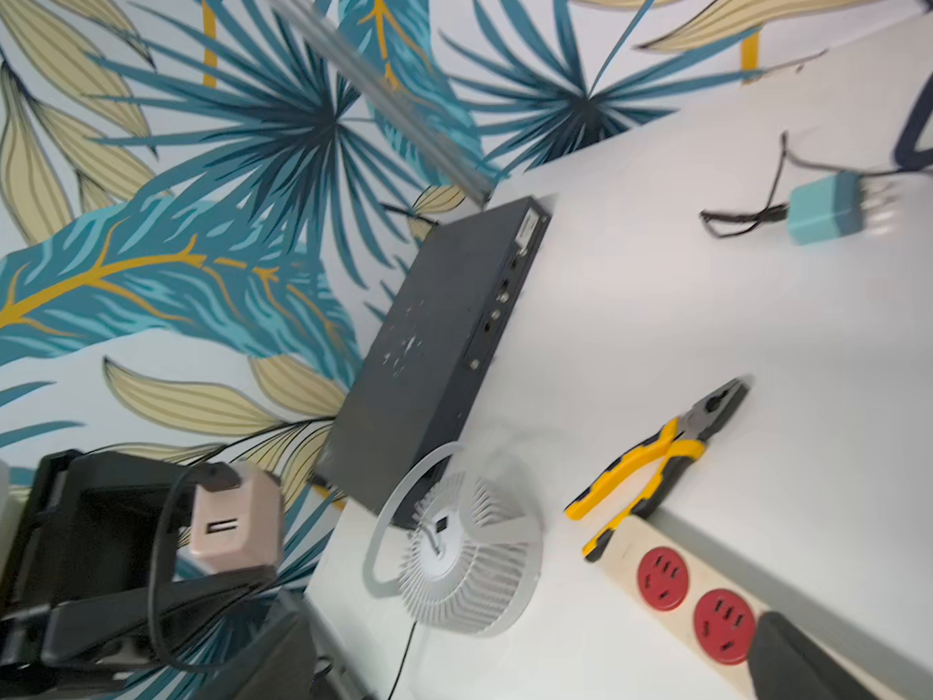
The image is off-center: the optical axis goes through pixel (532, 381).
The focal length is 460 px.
(1) Find x, y, z, in inches, such that the white desk fan is at the fingertip point plus (x, y, z) along the camera axes x forward, y right, z down.
Solution: (11.1, -2.0, 3.9)
(2) hey, could you tell me where the power strip is compared to the gripper's fingertips? i'd like x, y, z in inches, with the camera's axes being x forward, y right, z down.
Solution: (7.3, 4.0, 3.2)
